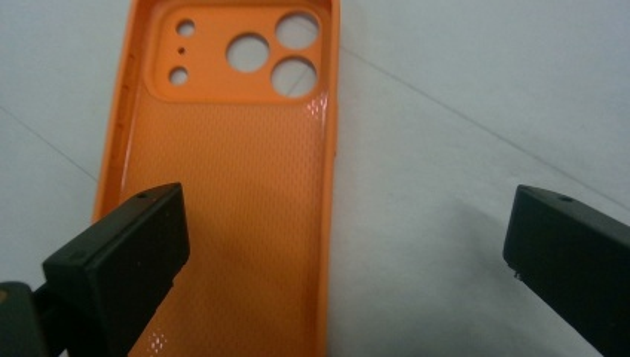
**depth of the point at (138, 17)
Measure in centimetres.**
Roughly 12.3 centimetres

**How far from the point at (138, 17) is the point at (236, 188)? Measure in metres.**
Roughly 0.077 metres

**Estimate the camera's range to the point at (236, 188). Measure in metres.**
Roughly 0.112 metres

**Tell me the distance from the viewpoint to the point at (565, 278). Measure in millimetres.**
Roughly 69 millimetres

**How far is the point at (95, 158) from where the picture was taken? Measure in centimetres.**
Roughly 12.0 centimetres

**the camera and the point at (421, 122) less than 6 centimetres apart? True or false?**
False

